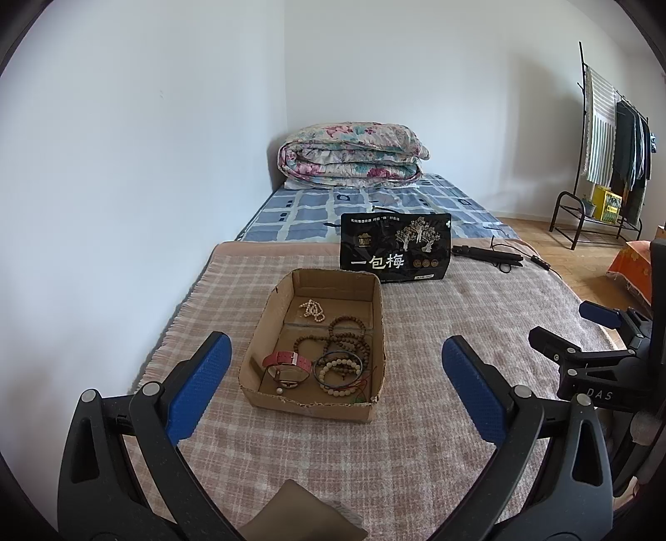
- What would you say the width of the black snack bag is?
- 14.3 cm or so.
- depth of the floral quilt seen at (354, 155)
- That's 116.0 cm.
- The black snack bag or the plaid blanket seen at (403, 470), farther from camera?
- I think the black snack bag.
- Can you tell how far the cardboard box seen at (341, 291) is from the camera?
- Roughly 48.3 cm.
